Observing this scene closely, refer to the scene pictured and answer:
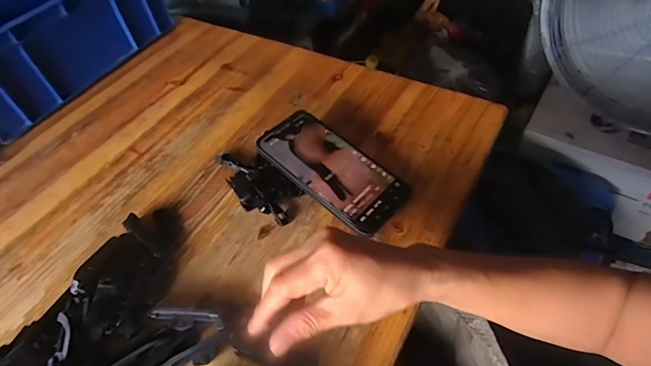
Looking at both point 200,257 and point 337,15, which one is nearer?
point 200,257

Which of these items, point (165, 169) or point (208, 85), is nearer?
point (165, 169)

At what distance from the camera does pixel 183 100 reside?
0.562 m

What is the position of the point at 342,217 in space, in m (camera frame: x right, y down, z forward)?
(0.017, 0.034, 0.389)

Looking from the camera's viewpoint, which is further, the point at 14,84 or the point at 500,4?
the point at 500,4

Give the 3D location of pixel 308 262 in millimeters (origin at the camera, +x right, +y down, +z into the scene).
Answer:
(-10, 51, 258)

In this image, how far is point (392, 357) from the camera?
0.316 meters

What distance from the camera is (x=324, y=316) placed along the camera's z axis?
0.266 m

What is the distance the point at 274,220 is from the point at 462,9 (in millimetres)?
1091

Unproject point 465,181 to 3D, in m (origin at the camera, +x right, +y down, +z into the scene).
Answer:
(0.151, -0.002, 0.419)

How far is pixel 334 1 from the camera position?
122.2 centimetres

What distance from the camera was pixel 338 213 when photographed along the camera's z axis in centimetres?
39.1

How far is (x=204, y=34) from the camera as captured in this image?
685 millimetres

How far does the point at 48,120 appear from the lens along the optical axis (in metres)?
0.563

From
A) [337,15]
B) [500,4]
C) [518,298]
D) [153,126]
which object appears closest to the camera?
[518,298]

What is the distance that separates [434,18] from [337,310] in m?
1.252

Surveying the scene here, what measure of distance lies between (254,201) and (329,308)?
0.603 ft

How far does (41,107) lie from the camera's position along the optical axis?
0.562 meters

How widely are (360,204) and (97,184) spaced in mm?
318

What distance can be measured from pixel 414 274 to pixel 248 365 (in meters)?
0.159

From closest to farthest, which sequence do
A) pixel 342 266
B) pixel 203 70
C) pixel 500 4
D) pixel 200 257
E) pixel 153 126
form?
pixel 342 266 → pixel 200 257 → pixel 153 126 → pixel 203 70 → pixel 500 4

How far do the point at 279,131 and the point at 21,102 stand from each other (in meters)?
0.372

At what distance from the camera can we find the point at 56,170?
1.632 ft
